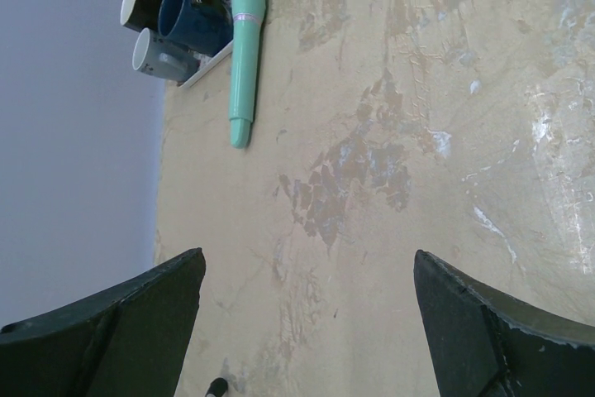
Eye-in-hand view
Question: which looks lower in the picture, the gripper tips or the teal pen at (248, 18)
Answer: The gripper tips are lower in the picture.

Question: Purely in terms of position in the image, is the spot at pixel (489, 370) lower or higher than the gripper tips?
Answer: The spot at pixel (489, 370) is lower in the image.

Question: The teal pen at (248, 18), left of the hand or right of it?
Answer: Left, I think.

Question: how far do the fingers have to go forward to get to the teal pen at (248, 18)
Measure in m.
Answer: Roughly 0.408 m.

